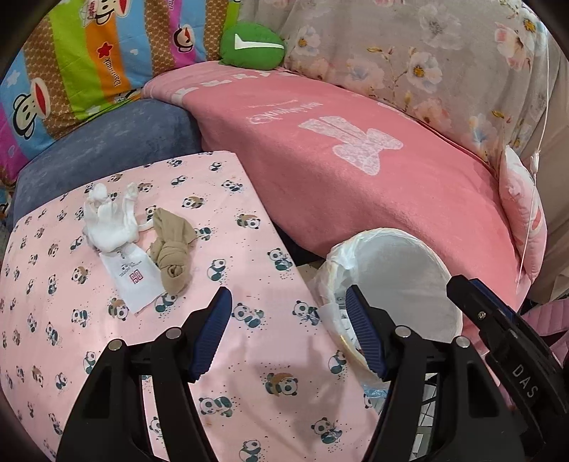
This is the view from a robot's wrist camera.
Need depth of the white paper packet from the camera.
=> About 22.0 cm.
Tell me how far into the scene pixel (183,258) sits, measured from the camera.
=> About 23.5 cm.
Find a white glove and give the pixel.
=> (107,220)
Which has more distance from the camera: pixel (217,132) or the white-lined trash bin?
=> Pixel (217,132).
